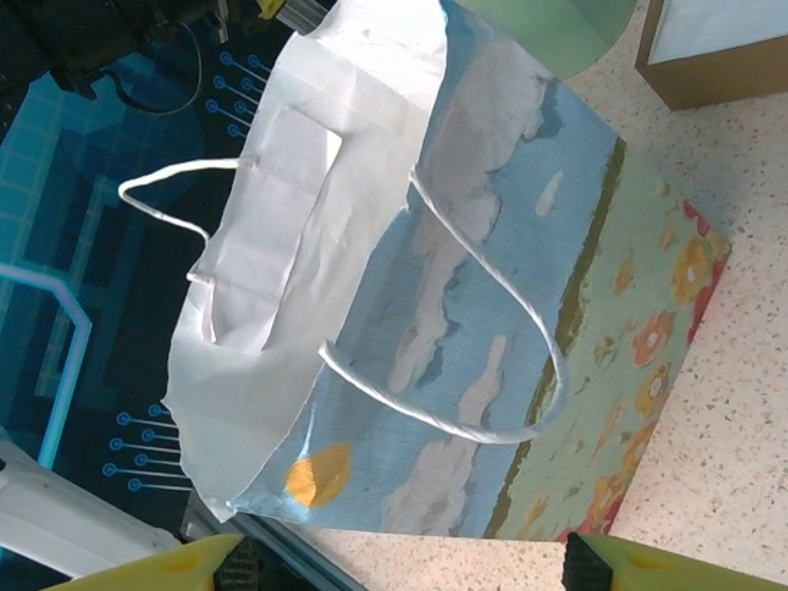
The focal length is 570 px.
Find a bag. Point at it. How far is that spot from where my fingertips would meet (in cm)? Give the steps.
Where the fingertips would meet: at (409, 561), depth ~ 9.3 cm
Bag: at (529, 198), depth ~ 24.1 cm
Forward = object depth - fingertip depth = 24.1 - 9.3 = 14.8 cm
Right of the fingertips ~ 5.3 cm
Down from the fingertips ~ -10.0 cm
Distance = sqrt(forward**2 + right**2 + down**2) = sqrt(14.8**2 + 5.3**2 + (-10.0)**2) = 18.6 cm
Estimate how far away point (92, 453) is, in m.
0.769
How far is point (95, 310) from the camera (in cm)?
74.8
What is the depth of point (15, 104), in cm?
34.5
